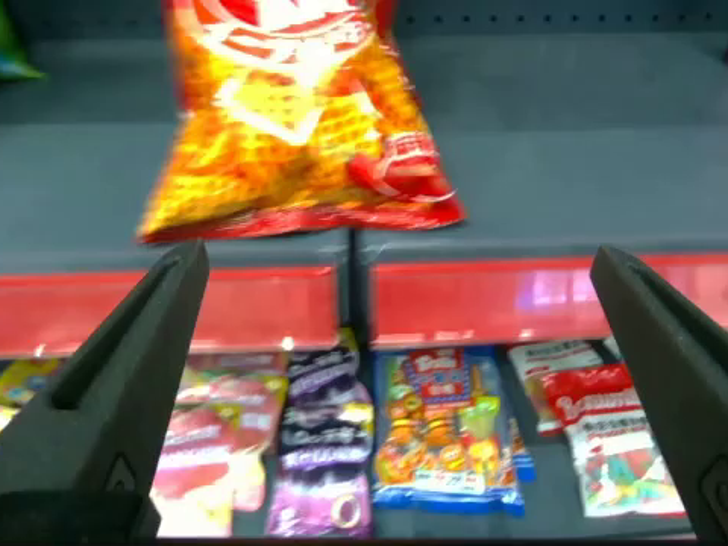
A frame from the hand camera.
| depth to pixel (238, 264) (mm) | 231 |
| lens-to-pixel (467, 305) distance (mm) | 231 |
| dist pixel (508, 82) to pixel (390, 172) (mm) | 196 |
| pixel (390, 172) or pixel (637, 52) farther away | pixel (637, 52) |
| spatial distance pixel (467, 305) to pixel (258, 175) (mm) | 109 |
